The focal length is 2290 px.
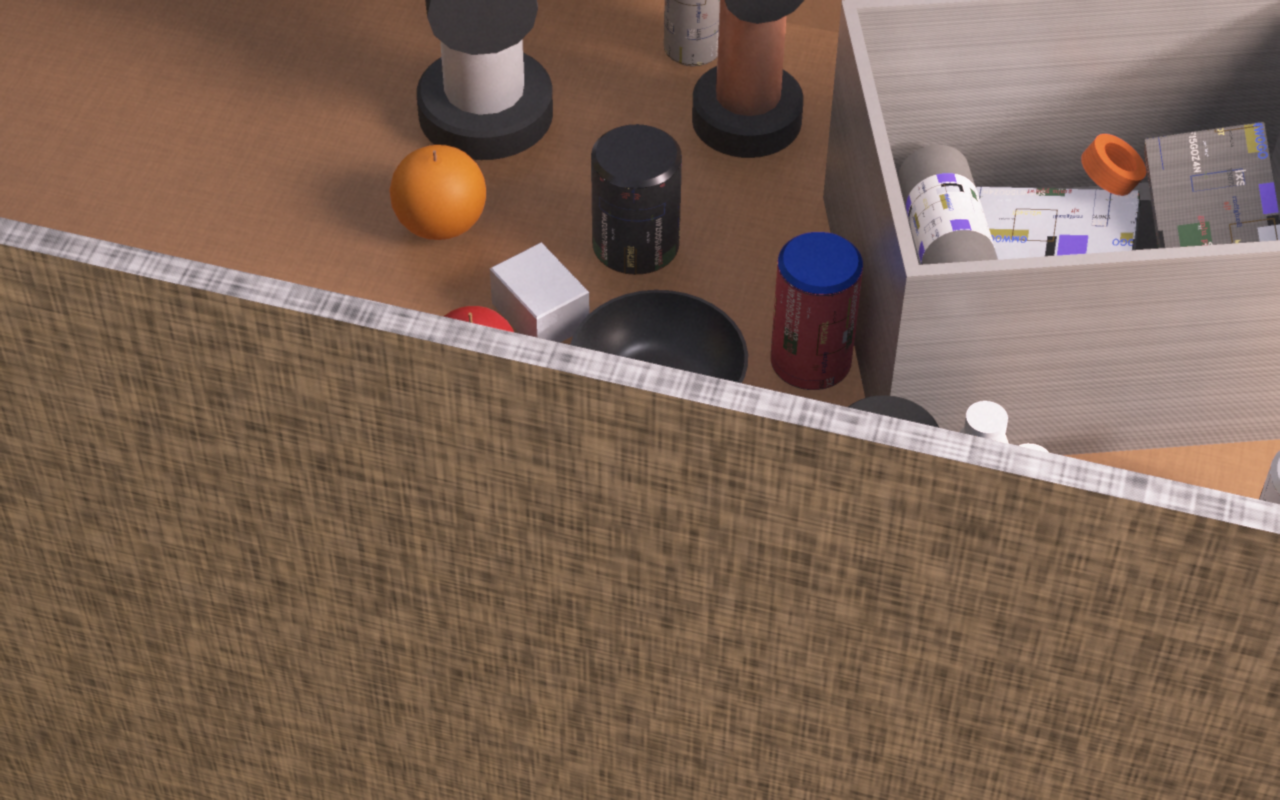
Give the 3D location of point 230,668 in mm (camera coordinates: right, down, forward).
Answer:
(-299, 196, 1672)

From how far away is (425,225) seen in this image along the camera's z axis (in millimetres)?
1901

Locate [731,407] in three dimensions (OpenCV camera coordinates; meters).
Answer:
(0.051, 0.004, 1.286)

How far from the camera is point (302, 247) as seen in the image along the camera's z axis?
1936 millimetres

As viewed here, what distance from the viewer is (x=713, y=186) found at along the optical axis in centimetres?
198.6

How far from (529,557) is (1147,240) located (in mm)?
730

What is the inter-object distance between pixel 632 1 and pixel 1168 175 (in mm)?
563

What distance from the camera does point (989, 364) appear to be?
1702 millimetres

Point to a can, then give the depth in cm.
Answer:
(636, 198), 184.4 cm

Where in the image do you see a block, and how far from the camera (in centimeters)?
(539,295), 184.2 centimeters

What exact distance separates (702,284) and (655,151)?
0.125 m

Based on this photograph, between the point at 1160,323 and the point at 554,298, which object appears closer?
the point at 1160,323

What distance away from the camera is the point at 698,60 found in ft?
6.809

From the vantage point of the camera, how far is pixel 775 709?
150.4cm

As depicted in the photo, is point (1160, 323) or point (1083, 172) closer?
point (1160, 323)

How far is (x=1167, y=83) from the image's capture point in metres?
1.900

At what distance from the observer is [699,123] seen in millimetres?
2007

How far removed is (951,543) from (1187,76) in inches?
28.71
